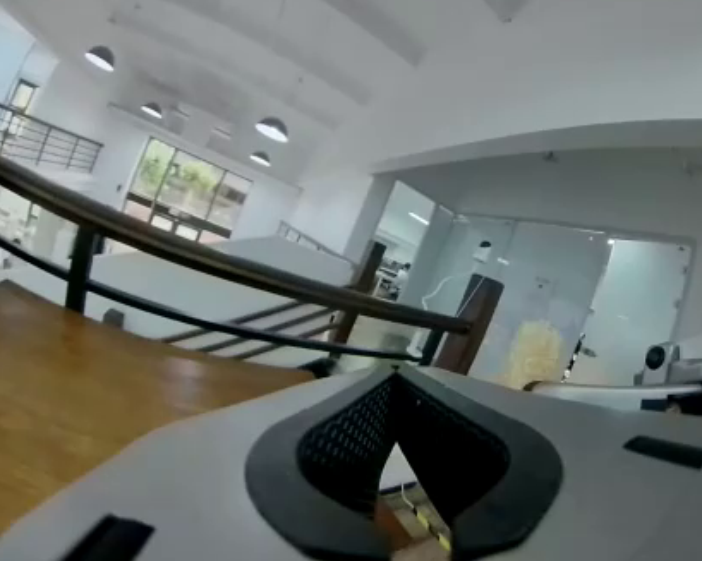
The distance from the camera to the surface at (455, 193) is 375.2 cm.
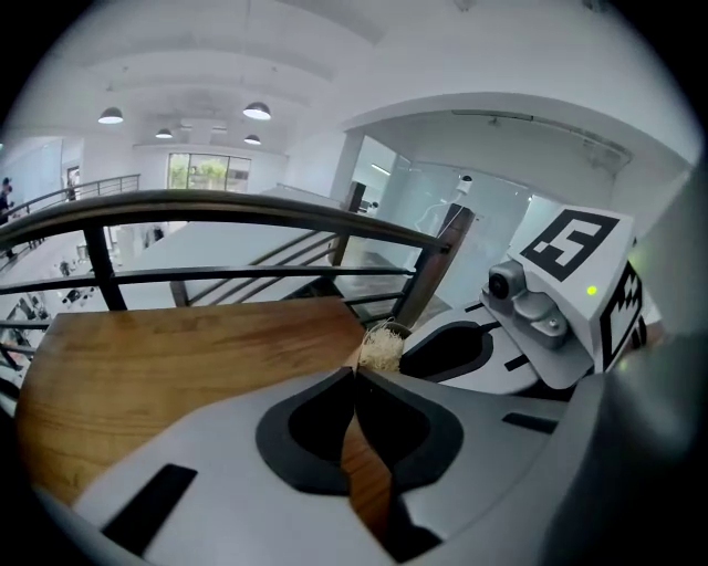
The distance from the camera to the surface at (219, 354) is 28.8 cm.
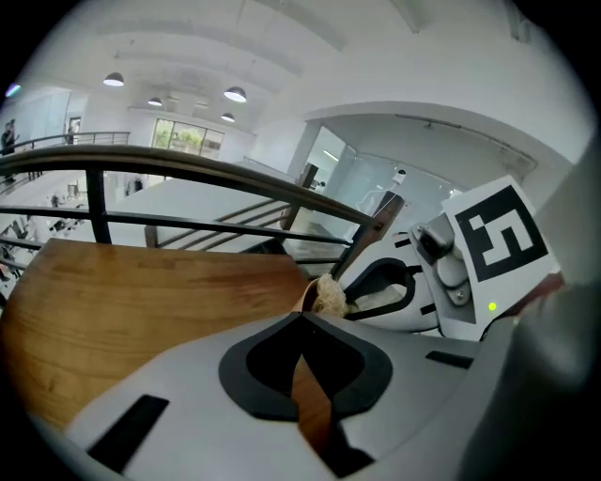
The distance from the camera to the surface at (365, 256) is 14.2 cm.
